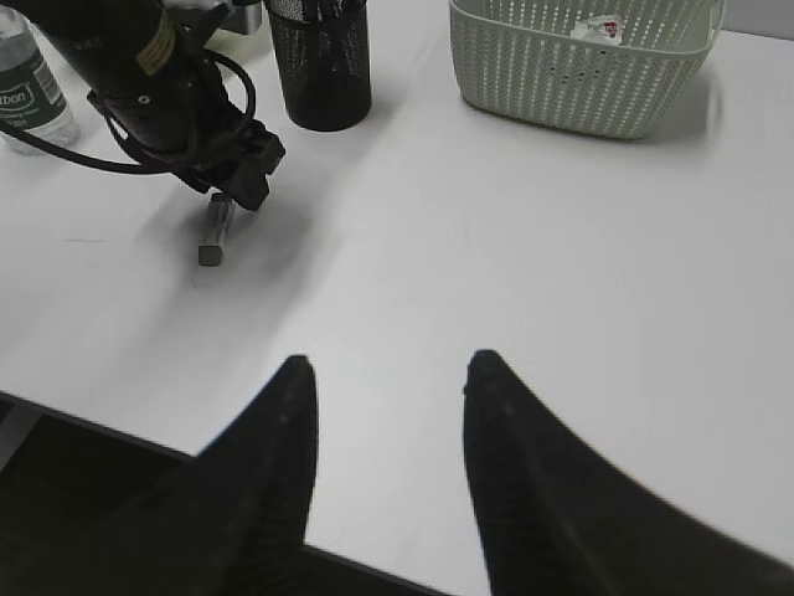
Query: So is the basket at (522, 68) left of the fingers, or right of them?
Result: right
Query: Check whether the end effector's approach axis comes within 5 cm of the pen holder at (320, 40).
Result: nope
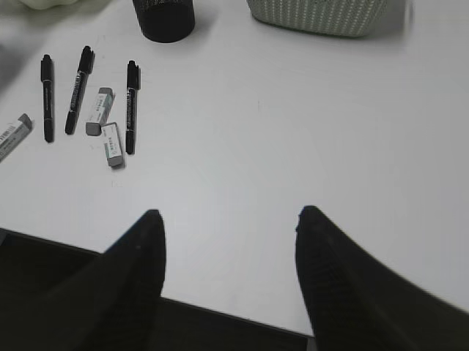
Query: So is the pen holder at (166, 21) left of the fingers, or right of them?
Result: left
